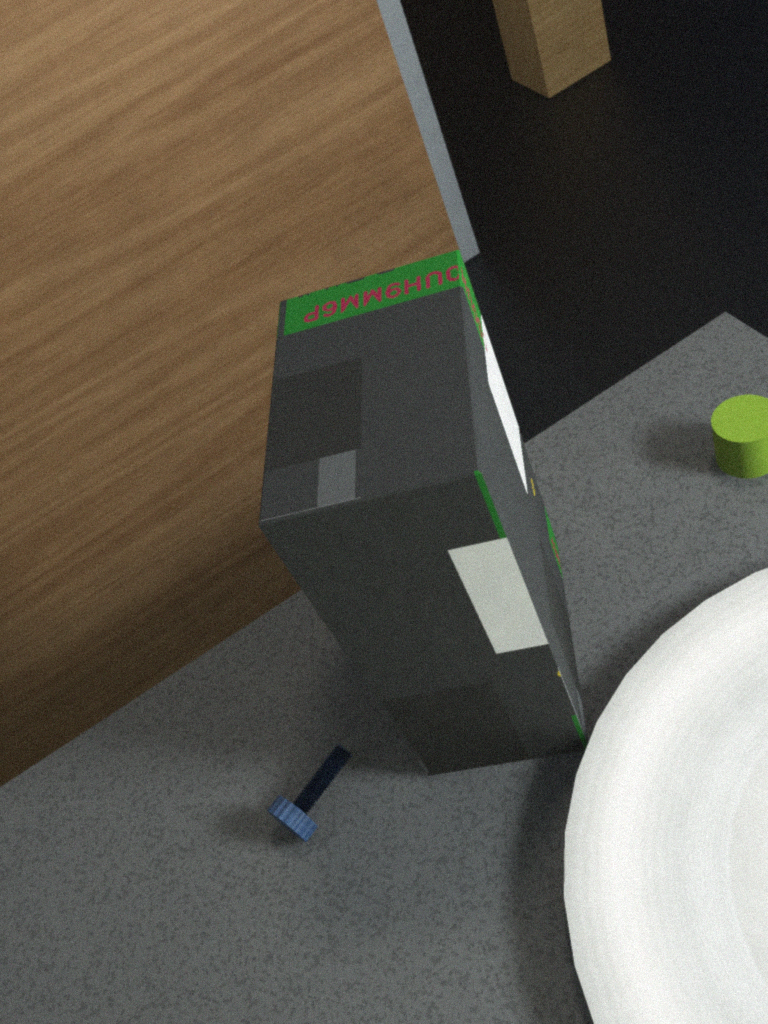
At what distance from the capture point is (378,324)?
30.7 centimetres

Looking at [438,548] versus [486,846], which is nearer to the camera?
[438,548]

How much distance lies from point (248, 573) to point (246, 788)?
53.8 cm

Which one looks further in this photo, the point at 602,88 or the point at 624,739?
the point at 602,88

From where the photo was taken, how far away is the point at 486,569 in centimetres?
28.5

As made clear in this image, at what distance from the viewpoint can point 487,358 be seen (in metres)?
0.327

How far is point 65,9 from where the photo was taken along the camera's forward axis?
59.9 centimetres

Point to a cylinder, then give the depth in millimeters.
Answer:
(741, 436), 407 millimeters

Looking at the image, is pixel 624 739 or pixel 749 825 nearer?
pixel 749 825

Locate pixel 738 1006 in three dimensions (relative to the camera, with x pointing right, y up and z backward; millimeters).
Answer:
(105, -146, -295)

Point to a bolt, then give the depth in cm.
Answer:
(309, 796), 38.1 cm

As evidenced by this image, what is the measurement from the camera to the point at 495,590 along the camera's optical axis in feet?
0.959

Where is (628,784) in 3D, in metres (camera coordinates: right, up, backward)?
(0.084, -0.094, -0.343)

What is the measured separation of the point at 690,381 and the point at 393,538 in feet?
0.815

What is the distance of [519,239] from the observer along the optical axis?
171.7 cm

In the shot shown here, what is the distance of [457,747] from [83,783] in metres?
0.176

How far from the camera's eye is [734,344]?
0.472 m

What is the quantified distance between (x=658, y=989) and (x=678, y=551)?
0.172m

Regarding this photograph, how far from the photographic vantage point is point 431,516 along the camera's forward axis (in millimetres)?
267
